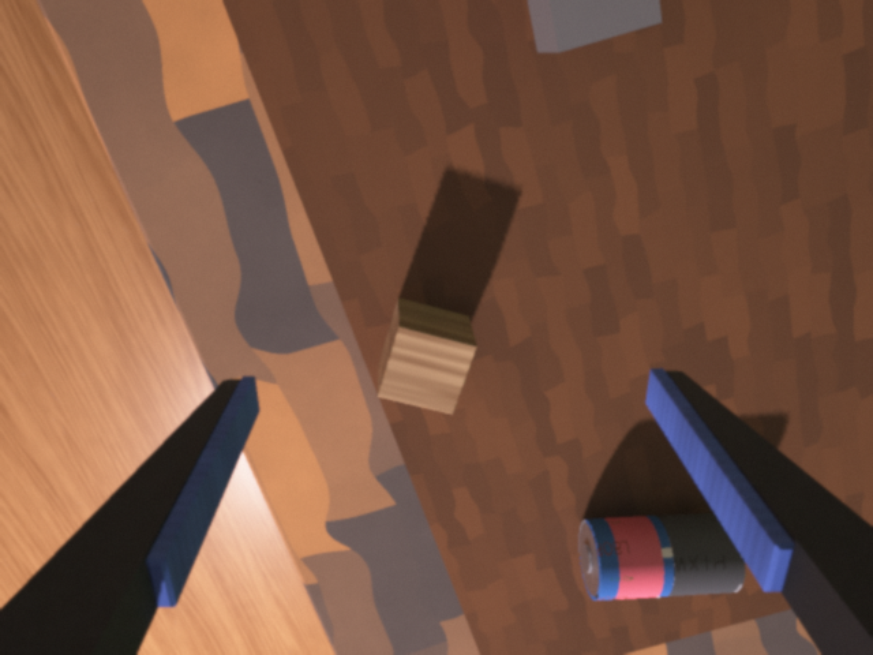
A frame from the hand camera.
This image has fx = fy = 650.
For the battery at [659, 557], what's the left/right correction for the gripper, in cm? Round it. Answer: right by 9
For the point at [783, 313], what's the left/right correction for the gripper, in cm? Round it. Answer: right by 14
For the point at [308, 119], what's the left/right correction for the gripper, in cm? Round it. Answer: left by 4
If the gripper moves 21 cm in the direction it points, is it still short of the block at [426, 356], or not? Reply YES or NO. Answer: NO
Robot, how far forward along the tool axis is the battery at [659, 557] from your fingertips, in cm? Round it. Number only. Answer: 11
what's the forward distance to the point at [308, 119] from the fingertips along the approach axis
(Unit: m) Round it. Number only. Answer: 0.13
